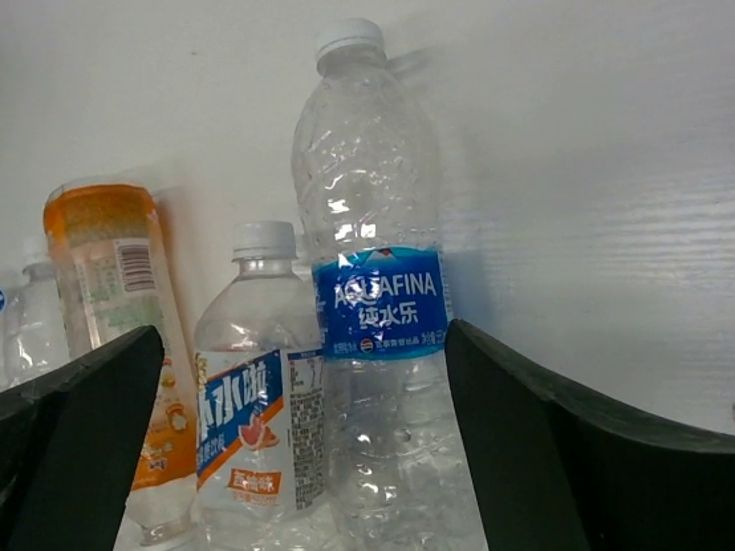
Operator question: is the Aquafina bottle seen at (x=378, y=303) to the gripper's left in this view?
no
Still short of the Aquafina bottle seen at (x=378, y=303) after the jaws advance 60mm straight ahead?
no
